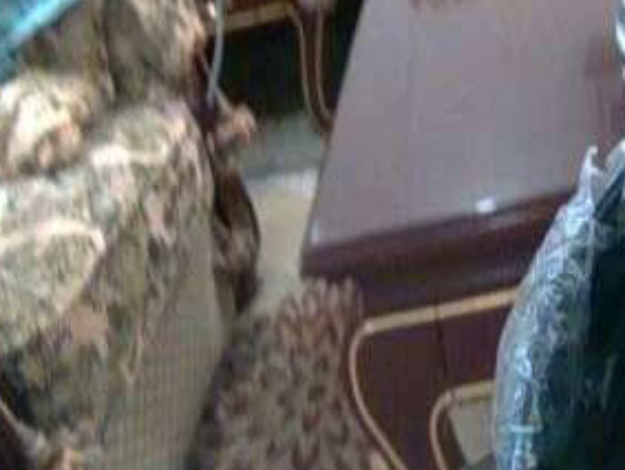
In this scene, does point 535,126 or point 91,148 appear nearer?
point 535,126

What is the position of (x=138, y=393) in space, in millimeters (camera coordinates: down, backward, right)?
(187, -1205, -263)

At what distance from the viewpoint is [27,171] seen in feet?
4.023

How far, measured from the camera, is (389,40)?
3.487 feet

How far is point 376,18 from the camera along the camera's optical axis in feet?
3.740

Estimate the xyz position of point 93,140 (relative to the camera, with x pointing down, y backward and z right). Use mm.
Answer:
(-116, -1274, -344)

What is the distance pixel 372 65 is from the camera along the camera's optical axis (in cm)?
102.0

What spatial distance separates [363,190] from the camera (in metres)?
0.784

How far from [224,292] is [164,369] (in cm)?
28.2

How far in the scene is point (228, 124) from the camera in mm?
1539

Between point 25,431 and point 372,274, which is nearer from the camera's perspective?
point 372,274

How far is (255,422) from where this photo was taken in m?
1.423

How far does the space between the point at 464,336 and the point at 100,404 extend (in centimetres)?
50.1

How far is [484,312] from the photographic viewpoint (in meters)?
0.752

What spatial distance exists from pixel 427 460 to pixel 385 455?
0.167 feet

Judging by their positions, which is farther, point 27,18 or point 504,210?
point 27,18

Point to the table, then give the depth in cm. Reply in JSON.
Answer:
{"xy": [484, 82], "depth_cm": 86.8}

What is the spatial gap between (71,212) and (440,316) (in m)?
0.589
